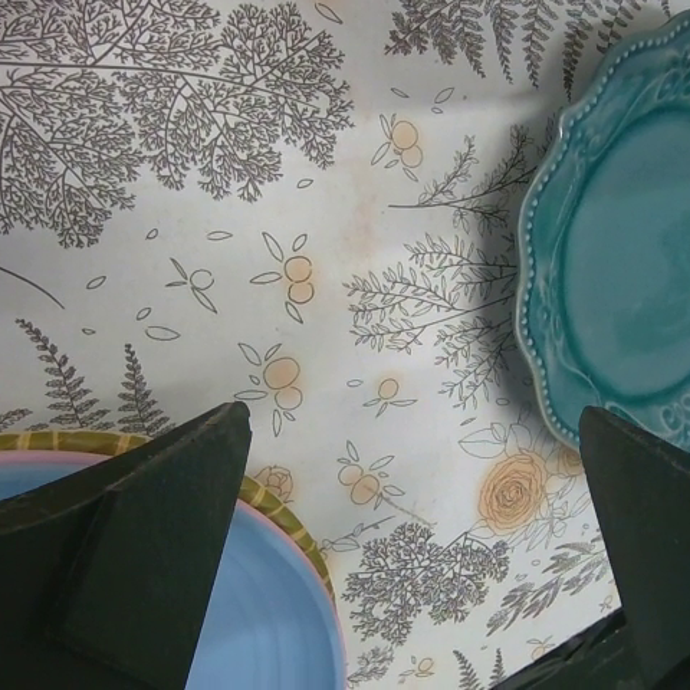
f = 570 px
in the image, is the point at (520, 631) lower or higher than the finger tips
lower
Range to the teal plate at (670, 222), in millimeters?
approximately 263 millimetres
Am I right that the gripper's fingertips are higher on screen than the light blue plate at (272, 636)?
yes
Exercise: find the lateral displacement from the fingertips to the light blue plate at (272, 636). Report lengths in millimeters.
47 millimetres to the left
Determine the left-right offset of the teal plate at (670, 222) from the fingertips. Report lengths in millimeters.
119 millimetres to the right
